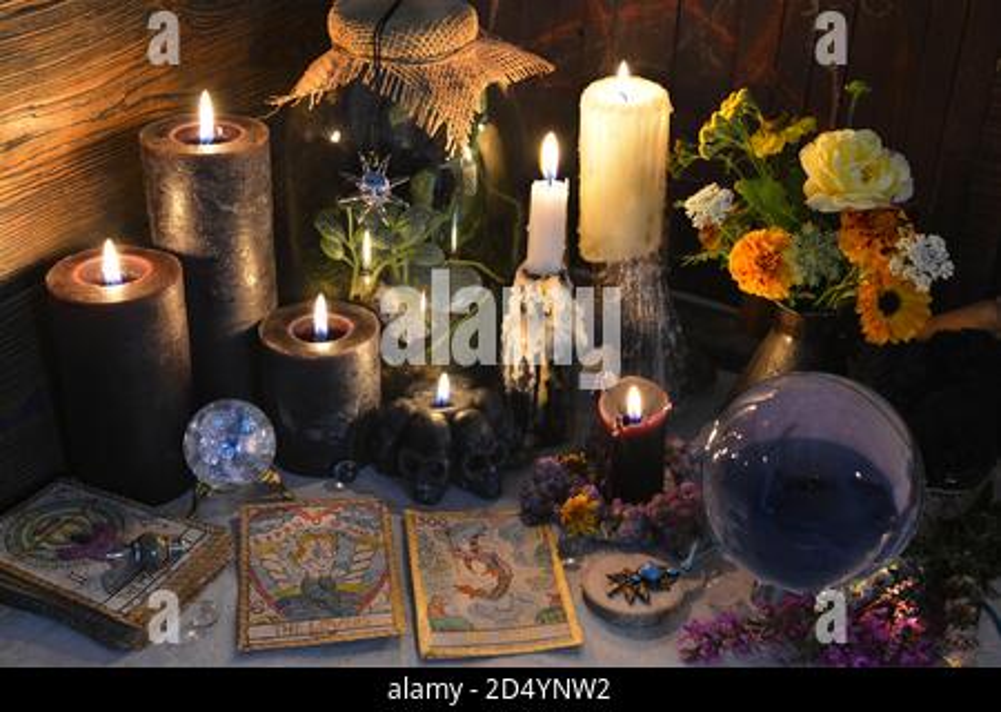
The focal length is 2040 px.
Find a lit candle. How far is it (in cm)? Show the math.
Location: (216, 234)
Edges: (201, 94), (236, 397)
Size in pixels = √((236 − 201)² + (397 − 94)²) = 305 px
Real size ≈ 15.2 cm
Distance from the camera = focal length × real size / size in pixels = 2040 × 15.2 / 305 = 101.7 cm
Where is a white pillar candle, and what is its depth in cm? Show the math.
Location: (623, 167)
Edges: (617, 261), (626, 65)
Size in pixels = √((626 − 617)² + (261 − 65)²) = 196 px
Real size ≈ 10.1 cm
Distance from the camera = focal length × real size / size in pixels = 2040 × 10.1 / 196 = 105.1 cm
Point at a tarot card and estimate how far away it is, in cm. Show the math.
Location: (488, 586)
Edges: (408, 541), (581, 639)
Size in pixels = √((581 − 408)² + (639 − 541)²) = 199 px
Real size ≈ 9.5 cm
Distance from the camera = focal length × real size / size in pixels = 2040 × 9.5 / 199 = 97.4 cm
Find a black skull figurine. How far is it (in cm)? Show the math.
Location: (425, 457)
Edges: (425, 412), (425, 503)
Size in pixels = 503 − 412 = 91 px
Real size ≈ 4.6 cm
Distance from the camera = focal length × real size / size in pixels = 2040 × 4.6 / 91 = 103.1 cm
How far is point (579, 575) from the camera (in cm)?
98.8
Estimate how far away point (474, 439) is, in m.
1.025
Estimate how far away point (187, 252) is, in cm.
101.9
